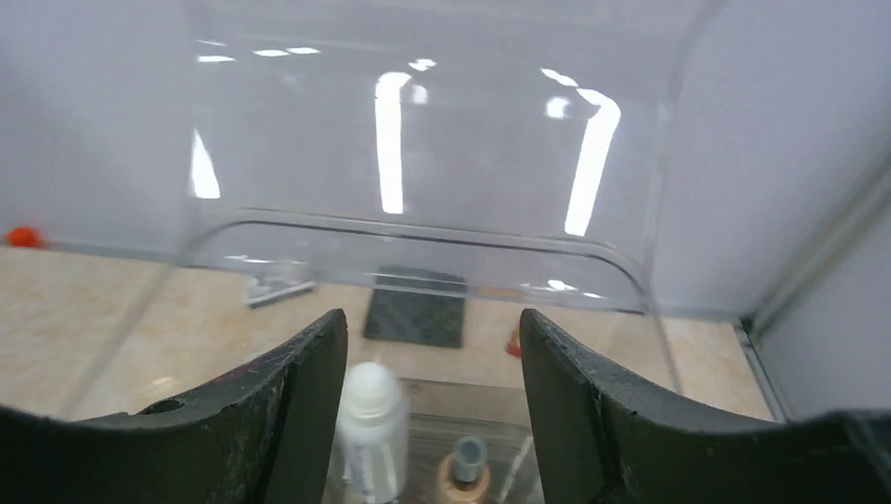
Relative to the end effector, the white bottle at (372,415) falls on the left.
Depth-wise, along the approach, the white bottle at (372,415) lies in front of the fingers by 1.5 centimeters.
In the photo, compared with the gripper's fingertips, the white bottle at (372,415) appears lower.
